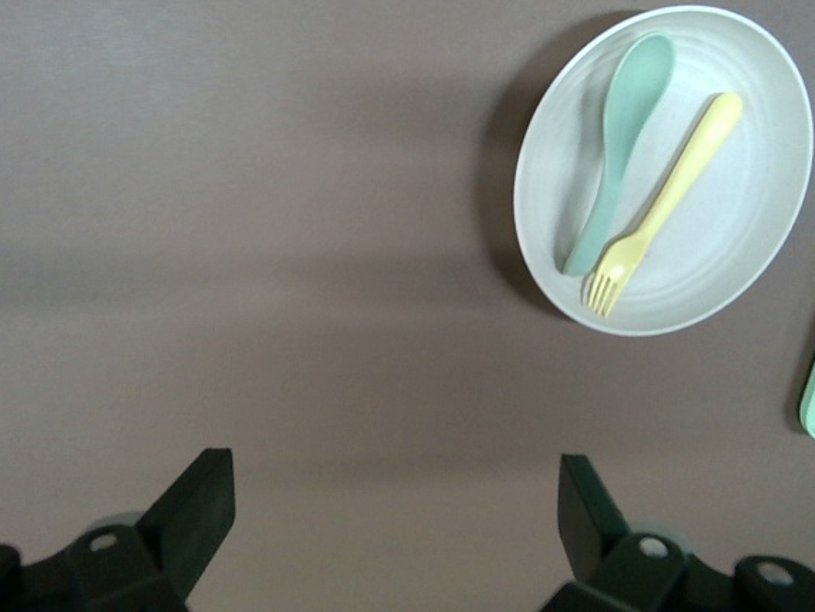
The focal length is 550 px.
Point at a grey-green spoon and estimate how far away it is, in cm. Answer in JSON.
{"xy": [644, 70], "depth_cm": 31.6}
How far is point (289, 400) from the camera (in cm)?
35.5
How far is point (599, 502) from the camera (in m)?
0.12
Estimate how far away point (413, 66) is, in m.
0.31
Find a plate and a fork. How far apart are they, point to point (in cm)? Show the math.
Plate: pixel (735, 216), depth ≈ 37.6 cm
Fork: pixel (616, 268), depth ≈ 36.6 cm
Difference across the image ≈ 9.4 cm
Depth difference = 37.6 − 36.6 = 1.0 cm
Distance = √(difference across the image² + depth difference²) = √(9.4² + 1.0²) = 9.5 cm
